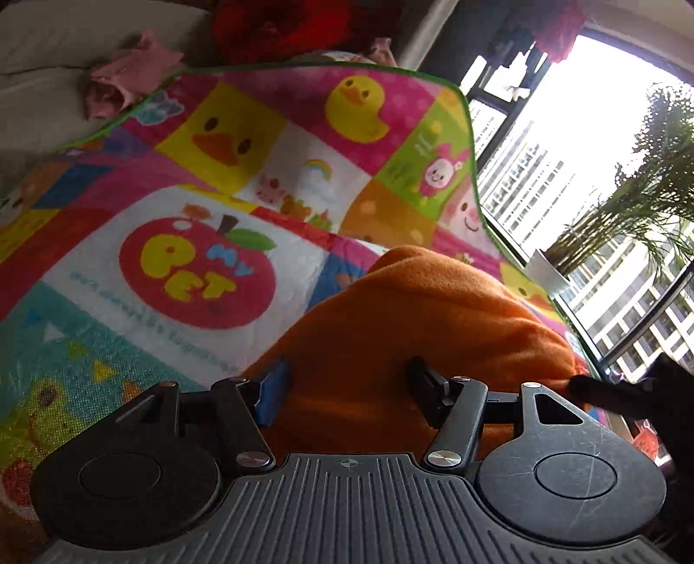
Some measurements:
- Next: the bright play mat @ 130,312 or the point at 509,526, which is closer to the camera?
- the point at 509,526
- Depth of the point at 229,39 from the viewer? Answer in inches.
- 27.9 in
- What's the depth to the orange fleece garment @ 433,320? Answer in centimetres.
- 13.2 cm
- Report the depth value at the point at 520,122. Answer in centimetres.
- 232.0 cm
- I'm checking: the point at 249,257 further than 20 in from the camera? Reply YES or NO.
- NO
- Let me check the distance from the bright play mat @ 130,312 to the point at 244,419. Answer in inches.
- 6.1 in
